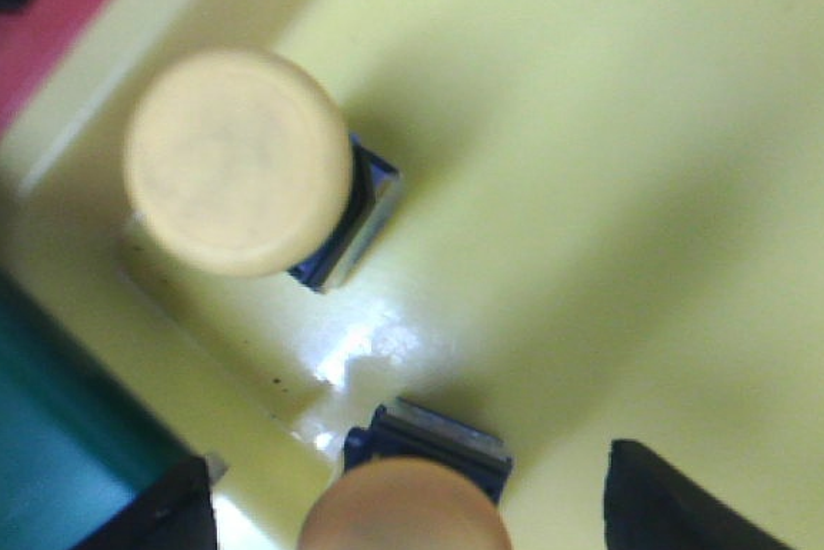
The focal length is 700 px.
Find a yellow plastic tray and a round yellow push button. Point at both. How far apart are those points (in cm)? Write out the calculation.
Yellow plastic tray: at (621, 249), depth ≈ 18.9 cm
Round yellow push button: at (240, 157), depth ≈ 12.0 cm
Offset in the image plane ≈ 8.7 cm
Depth offset = 18.9 - 12.0 = 6.9 cm
Distance = sqrt(offset in the image plane^2 + depth offset^2) = sqrt(8.7^2 + 6.9^2) = 11.1 cm
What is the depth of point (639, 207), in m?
0.188
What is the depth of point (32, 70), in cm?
17.1
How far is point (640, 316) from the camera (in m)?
0.188
